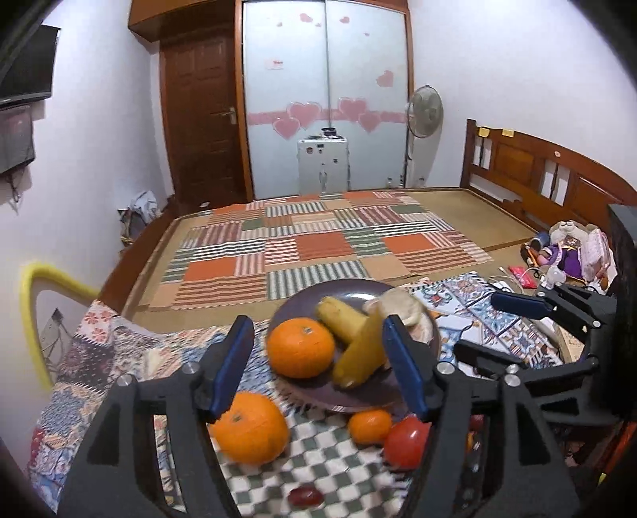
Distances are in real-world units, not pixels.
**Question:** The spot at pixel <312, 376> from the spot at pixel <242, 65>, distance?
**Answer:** roughly 2.1 m

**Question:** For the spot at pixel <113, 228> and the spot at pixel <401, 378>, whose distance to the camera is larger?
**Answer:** the spot at pixel <113, 228>

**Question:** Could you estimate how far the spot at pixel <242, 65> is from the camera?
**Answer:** roughly 1.4 m

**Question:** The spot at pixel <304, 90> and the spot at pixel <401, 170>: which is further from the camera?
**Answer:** the spot at pixel <401, 170>

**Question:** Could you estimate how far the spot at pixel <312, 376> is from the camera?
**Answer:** roughly 0.2 m

